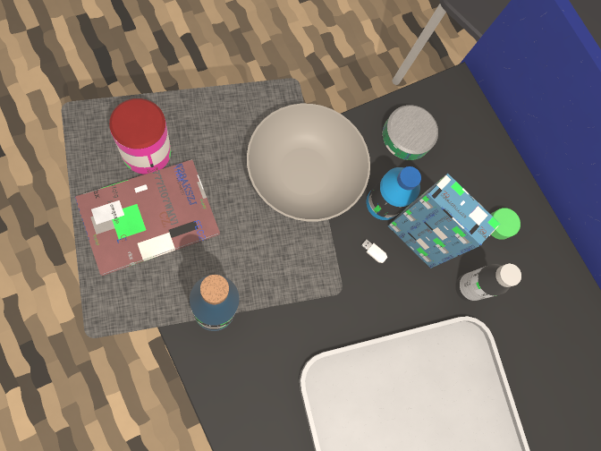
Estimate, in the real 3D scene, the distance from the box located at [444, 223] to the can located at [410, 132]. Report lengths in centimeters.
Answer:
Around 20.7cm.
What's the depth to the bottle located at [487, 282] (centimeters)?
Answer:
Around 77.3cm.
Which object lies further away from the lens, the box located at [444, 223] or point [63, 210]?
Answer:
Point [63, 210].
Has the can located at [410, 132] got more than 120cm of space between it and the camera? (Y/N)
Answer:
N.
Estimate the distance from the camera to point [73, 154]. Report lengths in centimeters.
Answer:
Around 82.6cm.
Is point [334, 388] less than 40cm away from where the picture was taken? (Y/N)
Answer:
N.
